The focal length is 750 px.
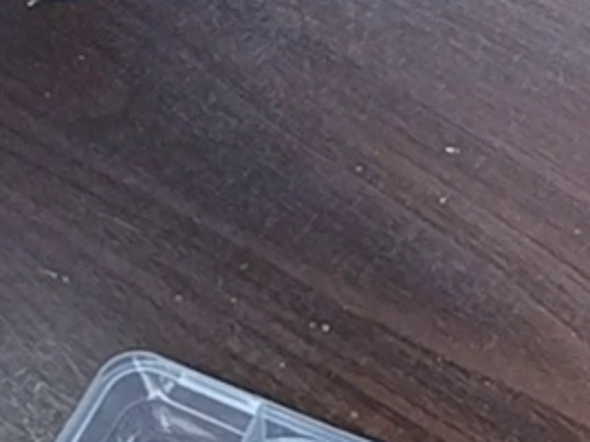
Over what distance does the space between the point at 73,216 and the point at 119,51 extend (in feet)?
0.237

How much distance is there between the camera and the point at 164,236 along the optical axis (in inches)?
7.35

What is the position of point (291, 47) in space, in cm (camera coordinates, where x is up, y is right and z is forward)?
(5.7, -0.1, 24.0)

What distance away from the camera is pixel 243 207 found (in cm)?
19.4

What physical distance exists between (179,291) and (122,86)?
0.081 m

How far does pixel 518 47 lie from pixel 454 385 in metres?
0.136

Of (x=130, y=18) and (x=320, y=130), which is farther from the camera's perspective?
(x=130, y=18)

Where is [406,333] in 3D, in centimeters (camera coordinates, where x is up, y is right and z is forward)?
(-2.6, 2.6, 17.1)

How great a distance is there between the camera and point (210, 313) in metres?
0.172

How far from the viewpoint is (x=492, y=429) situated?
6.09 inches

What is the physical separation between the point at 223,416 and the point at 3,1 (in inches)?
7.72

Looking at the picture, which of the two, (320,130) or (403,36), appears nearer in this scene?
(320,130)

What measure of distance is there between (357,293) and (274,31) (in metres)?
0.108

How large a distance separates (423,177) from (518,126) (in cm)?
4.0

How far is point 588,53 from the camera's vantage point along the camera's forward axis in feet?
0.814

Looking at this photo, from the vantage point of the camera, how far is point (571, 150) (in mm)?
214

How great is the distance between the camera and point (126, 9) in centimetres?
25.4

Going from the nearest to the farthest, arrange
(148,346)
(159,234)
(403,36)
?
(148,346)
(159,234)
(403,36)

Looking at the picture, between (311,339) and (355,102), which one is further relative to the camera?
(355,102)

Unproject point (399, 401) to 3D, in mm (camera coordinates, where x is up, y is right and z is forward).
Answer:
(-39, 23, 159)

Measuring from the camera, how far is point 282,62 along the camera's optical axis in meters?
0.234

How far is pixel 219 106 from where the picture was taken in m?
0.220

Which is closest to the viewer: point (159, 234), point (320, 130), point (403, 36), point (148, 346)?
point (148, 346)
